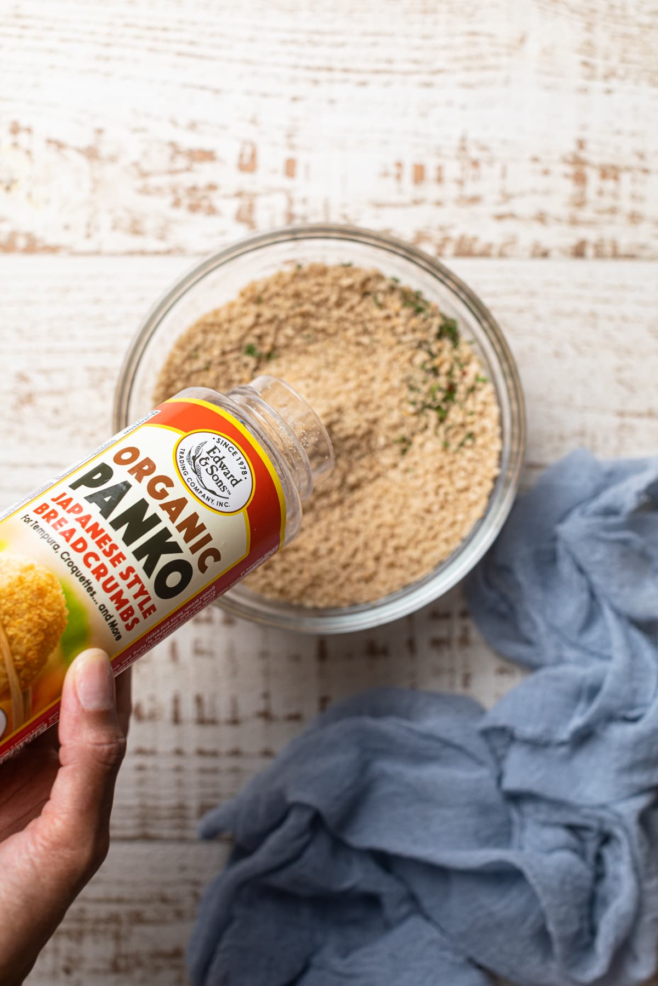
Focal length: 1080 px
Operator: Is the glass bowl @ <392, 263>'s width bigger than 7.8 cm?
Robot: yes
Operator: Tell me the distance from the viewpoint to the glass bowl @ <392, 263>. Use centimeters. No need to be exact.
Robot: Seen from the camera, the glass bowl @ <392, 263> lies at a depth of 51 cm.
